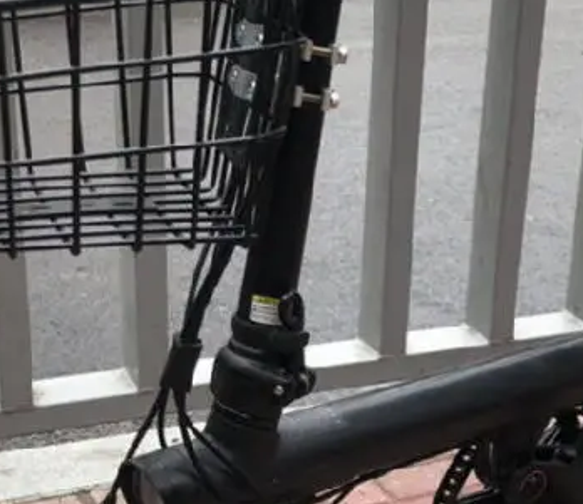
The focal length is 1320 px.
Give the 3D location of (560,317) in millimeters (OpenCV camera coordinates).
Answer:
(703, 172, 3424)

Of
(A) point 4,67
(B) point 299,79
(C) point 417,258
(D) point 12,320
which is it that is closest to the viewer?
(A) point 4,67

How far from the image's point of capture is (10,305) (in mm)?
2790

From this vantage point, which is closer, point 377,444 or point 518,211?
point 377,444

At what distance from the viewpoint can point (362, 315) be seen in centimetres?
321

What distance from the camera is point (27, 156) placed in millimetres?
1409

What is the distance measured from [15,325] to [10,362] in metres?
0.08

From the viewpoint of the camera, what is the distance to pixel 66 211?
1.40 meters

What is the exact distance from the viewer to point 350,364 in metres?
3.14

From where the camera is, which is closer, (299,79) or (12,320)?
(299,79)

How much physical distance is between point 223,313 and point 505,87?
59.0 inches

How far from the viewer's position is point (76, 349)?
13.2 feet

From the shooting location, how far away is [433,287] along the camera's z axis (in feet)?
14.8

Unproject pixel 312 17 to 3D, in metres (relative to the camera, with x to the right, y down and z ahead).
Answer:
(0.02, -0.27, 1.51)

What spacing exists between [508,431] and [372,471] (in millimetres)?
255

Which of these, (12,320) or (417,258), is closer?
(12,320)

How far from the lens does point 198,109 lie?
1.42 meters

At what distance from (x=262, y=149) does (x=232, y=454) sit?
1.66ft

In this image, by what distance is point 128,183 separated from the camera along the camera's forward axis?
1.50 meters

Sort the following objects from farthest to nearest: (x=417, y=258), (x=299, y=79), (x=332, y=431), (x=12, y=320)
1. (x=417, y=258)
2. (x=12, y=320)
3. (x=332, y=431)
4. (x=299, y=79)

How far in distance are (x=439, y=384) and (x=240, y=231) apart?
636 mm

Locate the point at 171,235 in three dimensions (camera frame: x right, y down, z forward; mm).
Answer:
(-128, -18, 1425)

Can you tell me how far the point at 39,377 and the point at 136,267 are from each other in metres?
1.06
